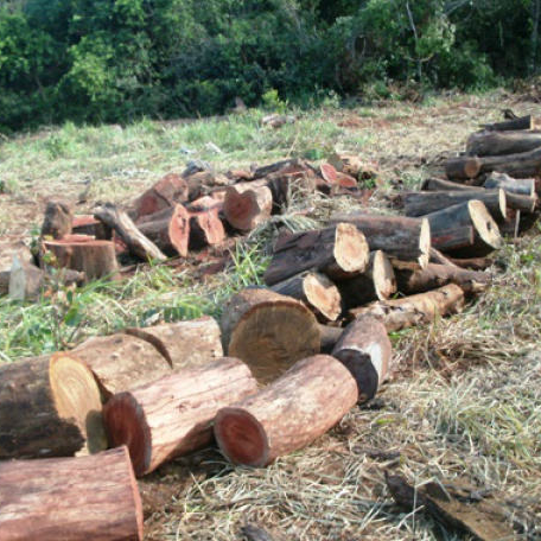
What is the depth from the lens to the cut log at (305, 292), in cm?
362.7
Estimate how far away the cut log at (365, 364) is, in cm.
310.9
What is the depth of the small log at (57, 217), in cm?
521.1
